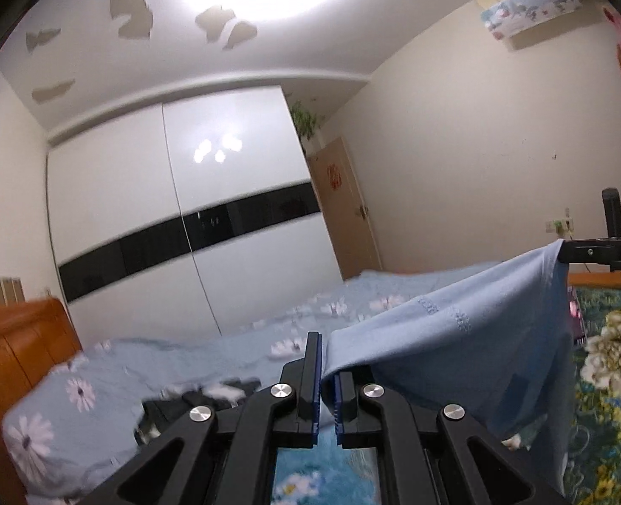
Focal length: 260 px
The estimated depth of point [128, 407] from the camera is 0.6 m.
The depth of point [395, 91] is 2.2 m.
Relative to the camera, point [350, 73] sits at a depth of 2.3 m.
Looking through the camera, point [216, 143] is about 1.8 m away.
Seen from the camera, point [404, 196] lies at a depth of 2.6 m.
